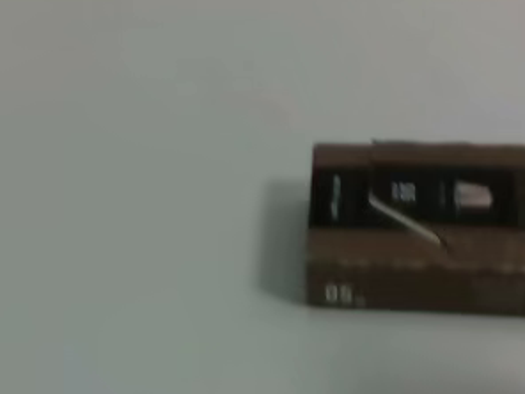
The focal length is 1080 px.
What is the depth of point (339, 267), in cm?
45.6
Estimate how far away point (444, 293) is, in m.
0.46
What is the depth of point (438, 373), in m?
0.45
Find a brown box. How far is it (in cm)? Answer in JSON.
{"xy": [492, 231], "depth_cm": 45.4}
